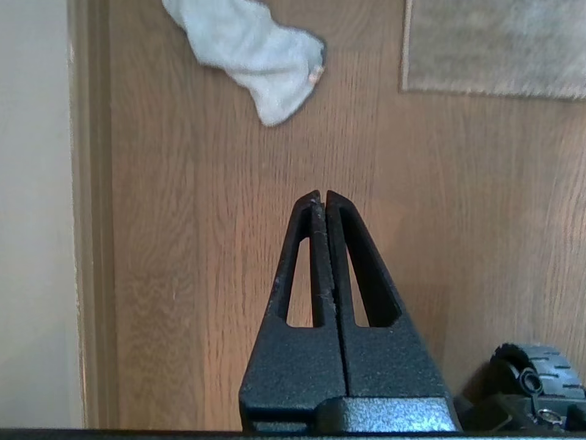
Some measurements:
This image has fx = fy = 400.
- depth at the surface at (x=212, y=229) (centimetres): 57
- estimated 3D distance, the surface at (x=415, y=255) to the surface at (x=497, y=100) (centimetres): 24
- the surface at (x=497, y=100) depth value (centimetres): 56
